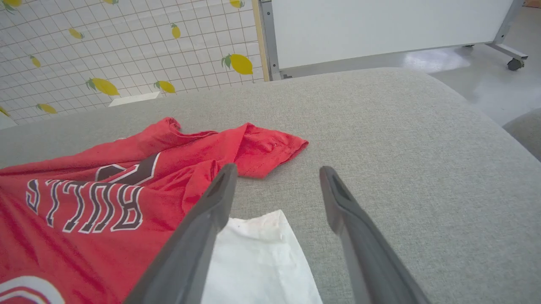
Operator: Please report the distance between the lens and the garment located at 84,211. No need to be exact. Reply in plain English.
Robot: Close to 21 centimeters.
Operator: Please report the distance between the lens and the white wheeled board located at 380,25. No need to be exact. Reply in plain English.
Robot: Close to 95 centimeters.
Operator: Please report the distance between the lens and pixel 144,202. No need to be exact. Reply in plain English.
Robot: Close to 20 centimeters.
